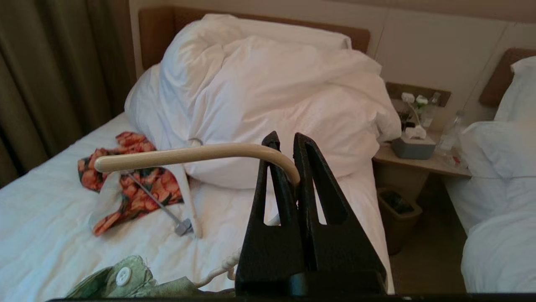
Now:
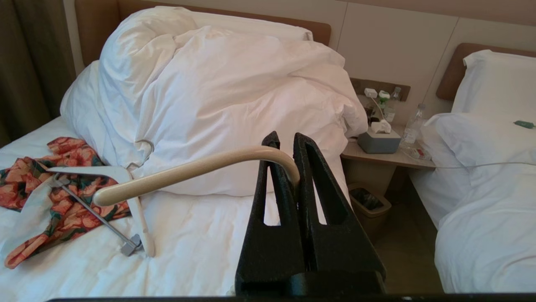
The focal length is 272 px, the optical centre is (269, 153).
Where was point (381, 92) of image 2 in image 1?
[419, 97]
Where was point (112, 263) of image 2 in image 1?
[168, 240]
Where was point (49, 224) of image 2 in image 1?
[121, 204]
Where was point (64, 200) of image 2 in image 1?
[131, 186]
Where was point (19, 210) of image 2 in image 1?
[98, 191]
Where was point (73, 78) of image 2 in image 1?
[134, 80]
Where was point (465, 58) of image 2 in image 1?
[513, 65]
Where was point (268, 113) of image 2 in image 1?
[304, 119]
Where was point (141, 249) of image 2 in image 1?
[191, 231]
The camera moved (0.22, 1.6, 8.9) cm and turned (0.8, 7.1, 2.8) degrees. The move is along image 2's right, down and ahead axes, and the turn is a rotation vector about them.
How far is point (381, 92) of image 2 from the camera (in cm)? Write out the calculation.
Same point in image 1: (419, 97)
Lens distortion: small
Corrected for the turn = (419, 97) rotated by (-0.8, -7.1, -2.8) degrees = (375, 98)
Parallax in x = 375 - 381 = -6 px, too small to triangulate
Depth ≈ 149.1 cm
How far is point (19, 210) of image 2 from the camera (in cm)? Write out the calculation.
Same point in image 1: (98, 191)
Lens distortion: small
Corrected for the turn = (98, 191) rotated by (-0.8, -7.1, -2.8) degrees = (49, 209)
Parallax in x = 49 - 19 = 30 px
Pixels from centre = 49 - 269 = -220 px
Depth = (focal length × move right - pixels from centre × move ahead) / parallax = (272 × 0.22 - (-220) × 8.9) / 30 = (59.84 - (-1958)) / 30 = 2017.84 / 30 = 67.3 cm
